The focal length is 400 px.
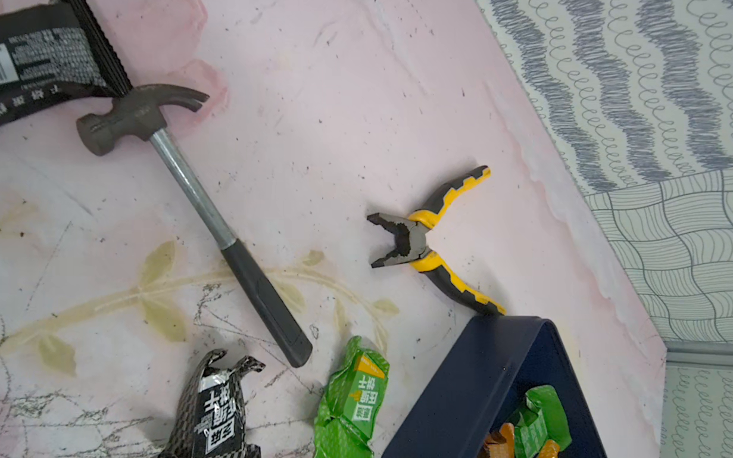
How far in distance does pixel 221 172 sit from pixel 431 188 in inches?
7.85

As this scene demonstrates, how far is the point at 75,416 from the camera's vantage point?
0.501 ft

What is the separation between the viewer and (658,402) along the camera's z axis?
726mm

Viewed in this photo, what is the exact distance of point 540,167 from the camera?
531 millimetres

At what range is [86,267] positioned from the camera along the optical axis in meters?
0.17

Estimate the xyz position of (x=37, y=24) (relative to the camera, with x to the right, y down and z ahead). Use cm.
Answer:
(-13.1, -7.7, 14.6)

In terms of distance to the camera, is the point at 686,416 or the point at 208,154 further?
the point at 686,416

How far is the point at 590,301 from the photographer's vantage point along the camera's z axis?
0.58m

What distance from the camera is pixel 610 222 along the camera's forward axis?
0.68 metres

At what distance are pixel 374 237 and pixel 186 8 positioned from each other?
185mm

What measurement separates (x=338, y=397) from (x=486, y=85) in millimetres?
355

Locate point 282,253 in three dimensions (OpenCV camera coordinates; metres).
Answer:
(-0.054, 0.015, 0.247)

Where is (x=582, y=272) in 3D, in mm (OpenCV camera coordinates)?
(272, 56, 577)

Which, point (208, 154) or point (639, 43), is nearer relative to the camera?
point (208, 154)

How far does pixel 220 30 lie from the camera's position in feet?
0.79

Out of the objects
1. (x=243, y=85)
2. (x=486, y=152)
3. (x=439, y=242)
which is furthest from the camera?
(x=486, y=152)

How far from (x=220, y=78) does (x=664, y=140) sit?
0.55 m

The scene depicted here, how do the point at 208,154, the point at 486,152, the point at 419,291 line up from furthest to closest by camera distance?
1. the point at 486,152
2. the point at 419,291
3. the point at 208,154

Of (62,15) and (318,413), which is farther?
(318,413)

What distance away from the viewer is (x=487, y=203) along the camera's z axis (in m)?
0.43

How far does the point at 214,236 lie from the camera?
20.7 centimetres

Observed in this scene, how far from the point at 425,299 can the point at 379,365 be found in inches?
3.32

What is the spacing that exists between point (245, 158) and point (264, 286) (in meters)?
0.07
